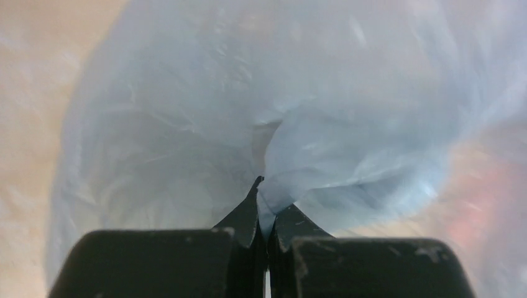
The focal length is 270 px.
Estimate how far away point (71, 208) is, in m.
0.14
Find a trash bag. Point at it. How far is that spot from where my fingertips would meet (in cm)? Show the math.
Where the fingertips would meet: pixel (267, 184), depth: about 14.9 cm
Trash bag: pixel (320, 94), depth: about 14.6 cm
Ahead = object depth - fingertip depth = 14.6 - 14.9 = -0.3 cm
Right of the fingertips: about 2.9 cm
Down from the fingertips: about -4.9 cm
Straight-line distance = sqrt(ahead^2 + right^2 + down^2) = sqrt((-0.3)^2 + 2.9^2 + (-4.9)^2) = 5.7 cm
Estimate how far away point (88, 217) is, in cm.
14.4
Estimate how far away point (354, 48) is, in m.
0.14
